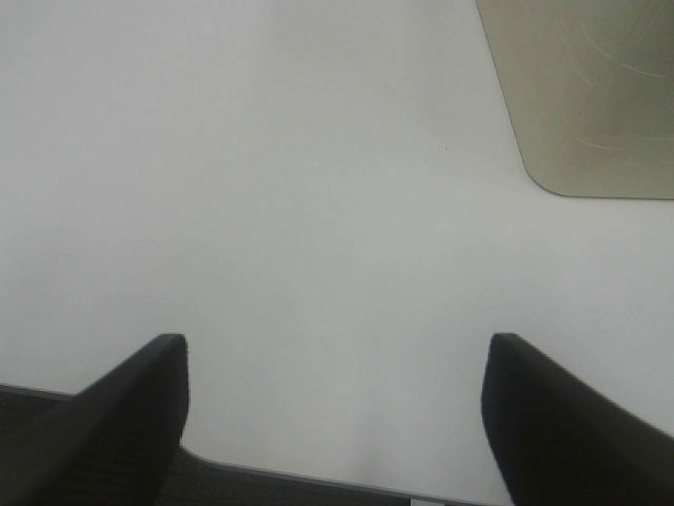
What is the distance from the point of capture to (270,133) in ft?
1.458

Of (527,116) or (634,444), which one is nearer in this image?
(634,444)

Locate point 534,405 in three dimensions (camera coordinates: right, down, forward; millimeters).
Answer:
(36, 31, 96)

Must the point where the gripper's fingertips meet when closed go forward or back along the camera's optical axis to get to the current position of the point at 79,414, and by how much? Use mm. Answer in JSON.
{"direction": "back", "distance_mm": 38}

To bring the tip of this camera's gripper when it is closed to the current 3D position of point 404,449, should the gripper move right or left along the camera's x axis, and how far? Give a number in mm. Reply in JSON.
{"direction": "right", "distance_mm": 40}

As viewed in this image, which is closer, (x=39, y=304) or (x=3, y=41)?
(x=39, y=304)

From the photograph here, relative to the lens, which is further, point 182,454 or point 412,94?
point 412,94

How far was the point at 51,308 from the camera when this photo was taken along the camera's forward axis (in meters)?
0.345

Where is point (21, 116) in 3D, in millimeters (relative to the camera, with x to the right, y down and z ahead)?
(-256, -96, 431)

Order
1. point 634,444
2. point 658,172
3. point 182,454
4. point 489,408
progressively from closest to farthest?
point 634,444, point 489,408, point 182,454, point 658,172

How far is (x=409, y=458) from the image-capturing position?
0.310 meters

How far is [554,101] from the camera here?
381 millimetres

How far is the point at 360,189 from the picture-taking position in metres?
0.418

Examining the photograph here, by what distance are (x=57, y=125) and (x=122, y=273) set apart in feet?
0.505

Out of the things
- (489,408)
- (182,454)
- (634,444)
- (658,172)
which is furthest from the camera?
(658,172)

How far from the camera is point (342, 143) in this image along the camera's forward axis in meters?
0.444

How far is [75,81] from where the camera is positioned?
0.457 m

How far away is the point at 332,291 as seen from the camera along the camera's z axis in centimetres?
36.7

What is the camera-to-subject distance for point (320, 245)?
38.7cm

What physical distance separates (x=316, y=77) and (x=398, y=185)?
5.51 inches

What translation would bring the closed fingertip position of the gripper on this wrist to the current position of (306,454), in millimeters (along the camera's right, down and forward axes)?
(-18, 97, 187)

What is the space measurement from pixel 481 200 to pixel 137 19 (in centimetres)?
36.6

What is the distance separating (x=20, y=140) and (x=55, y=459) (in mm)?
421

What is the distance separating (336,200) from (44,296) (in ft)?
0.695

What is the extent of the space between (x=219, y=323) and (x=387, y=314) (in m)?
0.112

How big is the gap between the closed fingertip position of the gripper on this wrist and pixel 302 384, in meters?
0.220

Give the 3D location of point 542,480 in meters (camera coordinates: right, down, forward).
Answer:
(0.036, 0.043, 0.094)
